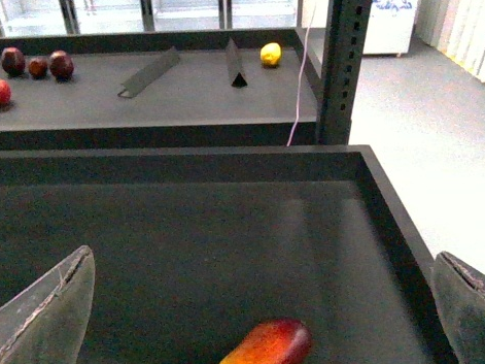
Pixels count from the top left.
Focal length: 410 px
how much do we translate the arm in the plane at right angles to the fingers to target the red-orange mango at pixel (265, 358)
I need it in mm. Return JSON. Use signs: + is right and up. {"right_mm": 32, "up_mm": -346}
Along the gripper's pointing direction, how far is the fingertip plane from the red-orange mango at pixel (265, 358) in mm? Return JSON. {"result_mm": 221}
